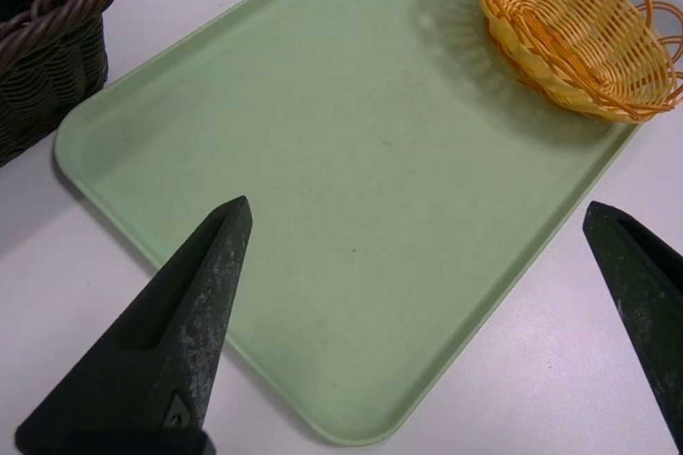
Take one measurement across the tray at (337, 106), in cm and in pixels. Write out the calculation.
Physical size ~ 27.1 cm
Edge pixels: (205, 25), (498, 302)
Apparent size = sqrt((498 - 205)**2 + (302 - 25)**2) = 403 px
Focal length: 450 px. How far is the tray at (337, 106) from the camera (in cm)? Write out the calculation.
Distance = focal length * physical size / apparent size = 450 * 27.1 / 403 = 30.3 cm
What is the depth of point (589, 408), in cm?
27.0
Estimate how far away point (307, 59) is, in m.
0.32
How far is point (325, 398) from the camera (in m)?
0.25
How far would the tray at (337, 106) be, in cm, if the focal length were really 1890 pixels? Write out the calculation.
Distance = focal length * physical size / apparent size = 1890 * 27.1 / 403 = 127.1 cm
